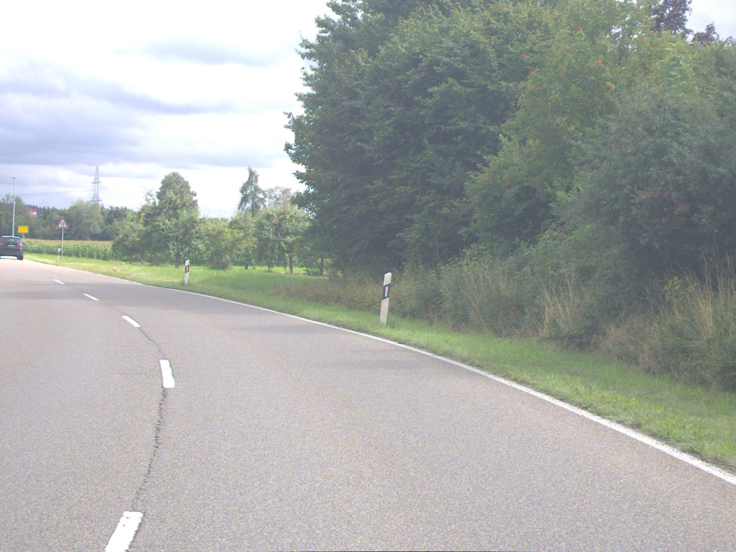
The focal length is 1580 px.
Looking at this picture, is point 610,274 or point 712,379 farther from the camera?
point 610,274

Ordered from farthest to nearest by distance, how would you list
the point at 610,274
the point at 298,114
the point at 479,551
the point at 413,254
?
1. the point at 298,114
2. the point at 413,254
3. the point at 610,274
4. the point at 479,551

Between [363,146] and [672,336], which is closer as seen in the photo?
[672,336]

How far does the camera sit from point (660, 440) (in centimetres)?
1250

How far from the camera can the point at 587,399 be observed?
15.1m

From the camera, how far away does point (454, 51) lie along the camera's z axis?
38.3m

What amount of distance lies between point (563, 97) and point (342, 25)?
56.5 ft

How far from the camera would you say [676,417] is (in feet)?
45.1

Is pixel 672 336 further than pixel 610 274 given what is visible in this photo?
No

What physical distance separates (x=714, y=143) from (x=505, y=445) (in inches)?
323

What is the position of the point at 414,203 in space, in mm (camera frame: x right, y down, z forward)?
(1144, -1772, 38755)

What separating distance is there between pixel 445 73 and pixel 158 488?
28.9 metres

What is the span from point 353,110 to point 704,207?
22701 millimetres

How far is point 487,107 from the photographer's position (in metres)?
35.4

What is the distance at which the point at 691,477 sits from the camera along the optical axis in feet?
34.8

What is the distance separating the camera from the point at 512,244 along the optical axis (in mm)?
32802

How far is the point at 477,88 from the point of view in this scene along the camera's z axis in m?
35.7

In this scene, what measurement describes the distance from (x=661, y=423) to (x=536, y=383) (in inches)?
159

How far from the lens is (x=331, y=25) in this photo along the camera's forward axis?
53.6 m

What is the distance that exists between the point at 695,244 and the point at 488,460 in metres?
9.11

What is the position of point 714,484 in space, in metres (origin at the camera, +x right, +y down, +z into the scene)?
(2.27, 1.36, 10.27)

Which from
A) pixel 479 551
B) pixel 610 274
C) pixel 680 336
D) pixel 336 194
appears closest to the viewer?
pixel 479 551

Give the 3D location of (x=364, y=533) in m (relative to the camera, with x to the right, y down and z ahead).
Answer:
(-0.02, 1.39, 8.57)
